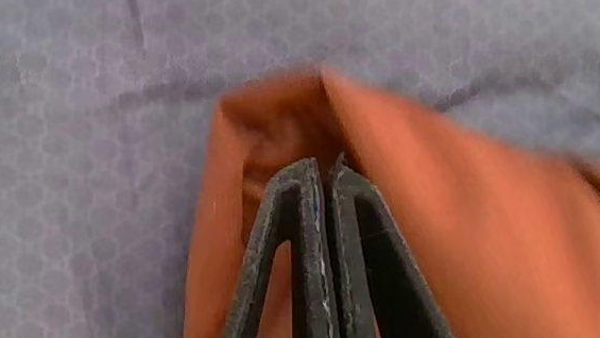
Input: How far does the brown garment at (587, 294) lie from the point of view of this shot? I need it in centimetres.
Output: 20.2
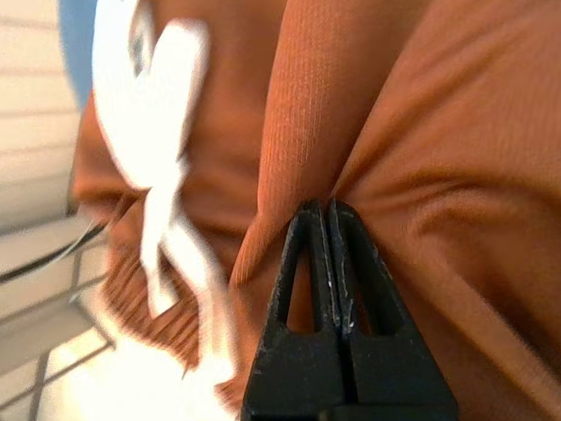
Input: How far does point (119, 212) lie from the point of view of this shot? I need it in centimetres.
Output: 20.6
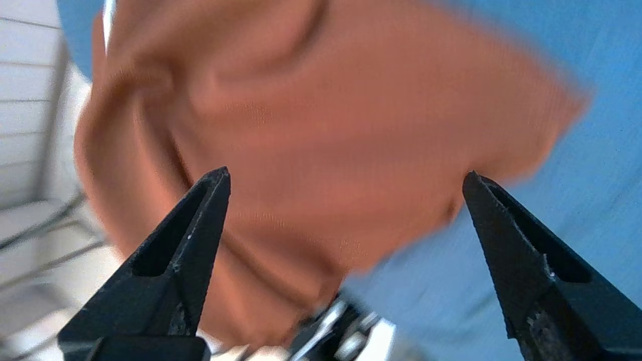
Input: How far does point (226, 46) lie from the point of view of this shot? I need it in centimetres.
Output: 20.0
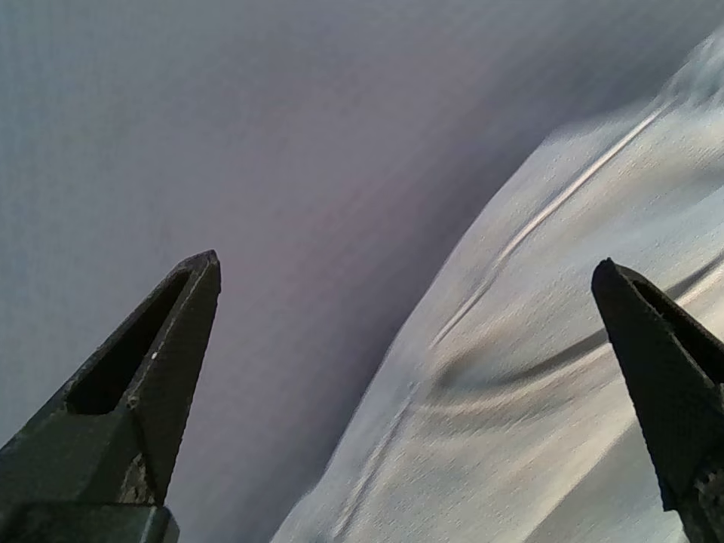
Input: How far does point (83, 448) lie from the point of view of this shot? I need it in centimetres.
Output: 5.9
